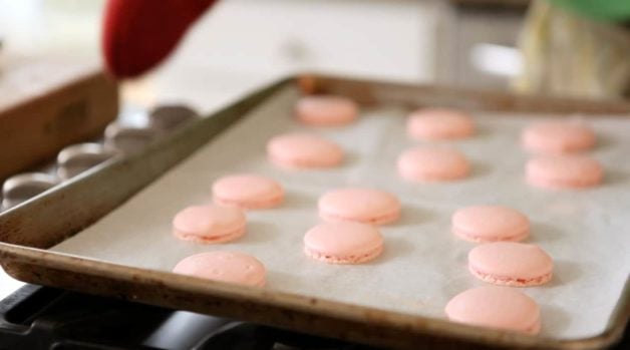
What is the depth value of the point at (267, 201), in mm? Looks like 825 mm.
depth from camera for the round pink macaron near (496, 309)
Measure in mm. Its depth is about 655 mm.
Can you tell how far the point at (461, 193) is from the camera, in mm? The depth is 867 mm.
